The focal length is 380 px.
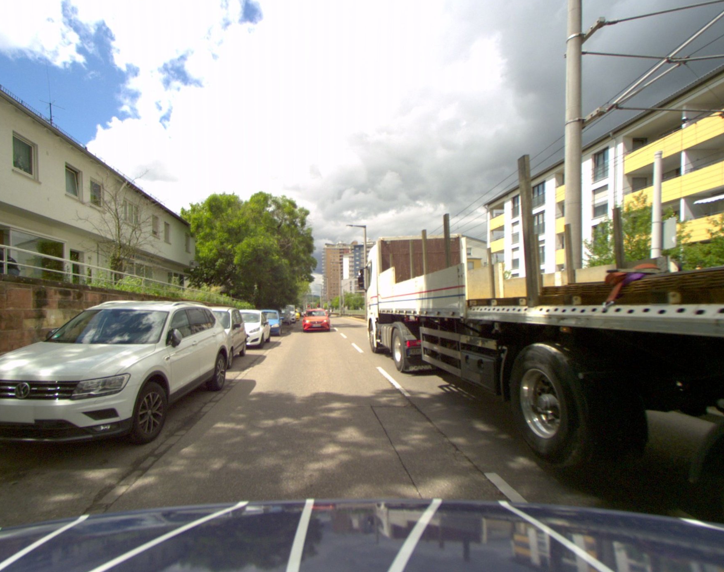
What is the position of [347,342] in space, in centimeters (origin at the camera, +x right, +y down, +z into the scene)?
(-83, 276, 1840)

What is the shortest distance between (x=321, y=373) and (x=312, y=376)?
350 mm

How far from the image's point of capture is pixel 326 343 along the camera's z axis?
17.8m

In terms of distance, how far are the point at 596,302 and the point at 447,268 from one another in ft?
15.2

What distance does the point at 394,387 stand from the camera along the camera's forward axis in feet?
26.4

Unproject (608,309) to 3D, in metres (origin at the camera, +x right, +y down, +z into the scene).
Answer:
(3.55, 0.37, 6.10)

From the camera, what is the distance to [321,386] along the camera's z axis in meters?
8.09

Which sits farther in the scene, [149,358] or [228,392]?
[228,392]

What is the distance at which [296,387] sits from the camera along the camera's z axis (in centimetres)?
762

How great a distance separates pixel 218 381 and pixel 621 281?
6.53 metres

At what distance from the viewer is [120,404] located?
3.45 m

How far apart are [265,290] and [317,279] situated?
3569 cm

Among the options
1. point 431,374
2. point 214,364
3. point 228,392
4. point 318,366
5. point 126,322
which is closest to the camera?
point 126,322

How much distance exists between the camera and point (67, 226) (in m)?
13.3

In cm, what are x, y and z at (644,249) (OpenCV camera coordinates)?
(347, -43, 533)

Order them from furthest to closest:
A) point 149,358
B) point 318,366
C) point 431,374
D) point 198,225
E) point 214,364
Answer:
point 198,225 > point 318,366 > point 431,374 > point 214,364 > point 149,358

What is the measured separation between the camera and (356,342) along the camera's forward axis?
17.8 meters

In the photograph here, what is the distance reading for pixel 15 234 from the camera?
11.1m

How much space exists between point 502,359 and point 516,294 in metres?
4.23

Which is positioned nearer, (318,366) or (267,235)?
(318,366)

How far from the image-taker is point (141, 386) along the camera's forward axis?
3769 mm

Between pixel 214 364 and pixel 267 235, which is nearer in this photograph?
pixel 214 364

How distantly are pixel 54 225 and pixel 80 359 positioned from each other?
41.3 feet
